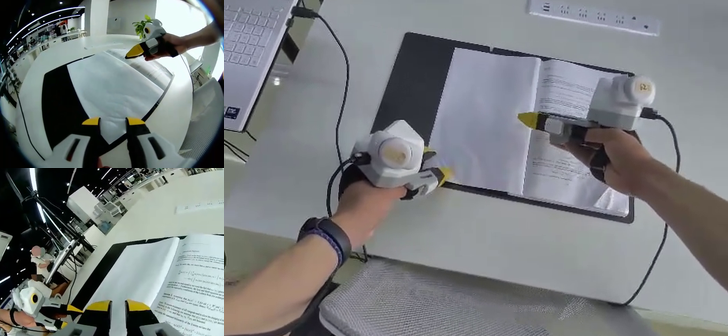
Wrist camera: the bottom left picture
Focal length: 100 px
The spot at x=127, y=287 to the spot at x=107, y=212, how far (centimeters)? Round it.
Answer: 350 centimeters.
I'd like to know how much farther the spot at x=60, y=306 is than the spot at x=168, y=273 from where the camera is. I need it in centimeters. Round it.
Answer: 9 centimeters.
Is the gap between the camera and the blank page at pixel x=140, y=267 smaller than 30 centimeters? Write 1 for yes and 0 for no.
Answer: 1
Next: the spot at x=154, y=271 or the spot at x=127, y=287, which is closer to the camera?
Answer: The spot at x=154, y=271.
Guess how far the spot at x=107, y=212 is from the lens. I need it in centimeters. Round it.
Answer: 336 centimeters.
How far does the camera sit from the spot at x=155, y=301 (centimeters)? Round it.
Answer: 12 centimeters.
distance camera the spot at x=64, y=316
I need it in centimeters. Round it.
Answer: 23 centimeters.
